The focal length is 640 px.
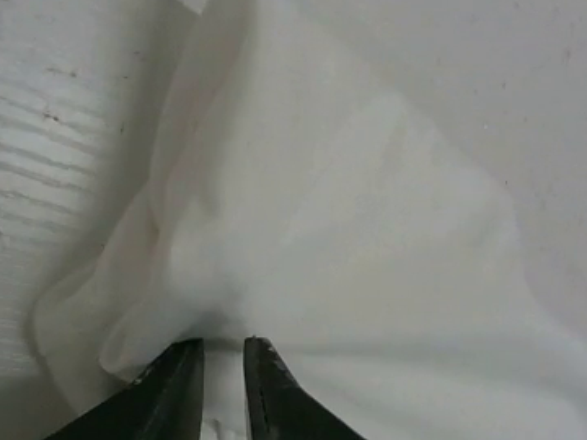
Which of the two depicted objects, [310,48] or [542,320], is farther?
[542,320]

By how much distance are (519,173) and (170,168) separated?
0.515ft

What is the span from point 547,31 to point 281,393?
0.711 feet

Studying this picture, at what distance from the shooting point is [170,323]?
0.137m

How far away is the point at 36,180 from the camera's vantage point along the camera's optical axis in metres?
0.127

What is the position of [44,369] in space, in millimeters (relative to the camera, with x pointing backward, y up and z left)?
(-127, -31, 52)

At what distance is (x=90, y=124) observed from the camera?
5.33 inches

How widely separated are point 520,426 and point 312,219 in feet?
0.434

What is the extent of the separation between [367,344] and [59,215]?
99mm

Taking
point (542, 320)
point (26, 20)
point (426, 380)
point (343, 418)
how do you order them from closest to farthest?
point (26, 20) → point (343, 418) → point (426, 380) → point (542, 320)

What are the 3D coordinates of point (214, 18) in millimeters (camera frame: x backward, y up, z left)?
(-153, 47, 19)

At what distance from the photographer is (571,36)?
278mm

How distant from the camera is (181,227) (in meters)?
0.138

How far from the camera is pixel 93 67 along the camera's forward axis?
136 millimetres

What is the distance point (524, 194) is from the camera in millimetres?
254

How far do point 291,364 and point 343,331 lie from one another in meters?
0.020

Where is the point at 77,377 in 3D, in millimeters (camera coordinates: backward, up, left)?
(-131, -34, 46)

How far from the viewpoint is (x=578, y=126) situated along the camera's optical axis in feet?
0.930

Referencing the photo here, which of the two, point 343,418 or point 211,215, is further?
point 343,418

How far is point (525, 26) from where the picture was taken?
0.254 metres

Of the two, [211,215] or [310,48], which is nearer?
[211,215]

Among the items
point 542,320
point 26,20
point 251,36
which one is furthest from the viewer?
point 542,320

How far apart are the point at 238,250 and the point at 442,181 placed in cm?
8.7
